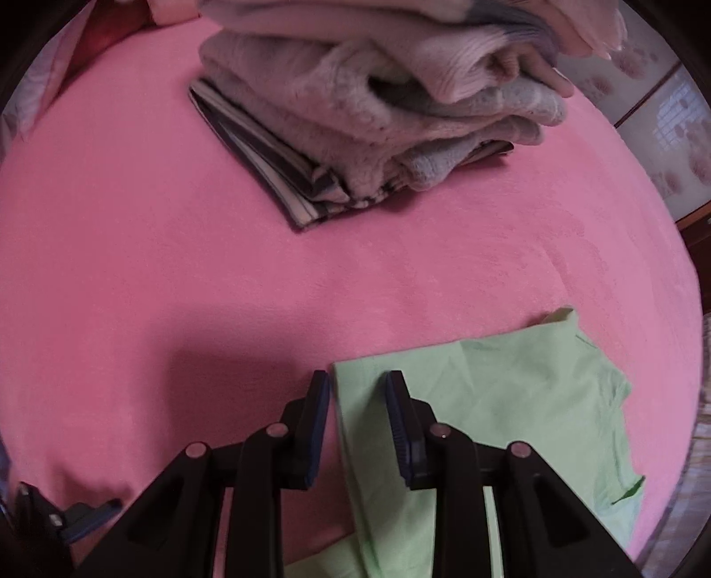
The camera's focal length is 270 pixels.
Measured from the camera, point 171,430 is 10.9 centimetres away.
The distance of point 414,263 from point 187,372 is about 14.2 centimetres.
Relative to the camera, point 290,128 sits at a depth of 13.6 centimetres.
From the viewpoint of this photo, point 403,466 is 7.0 centimetres away.
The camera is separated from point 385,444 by 11.8 centimetres.
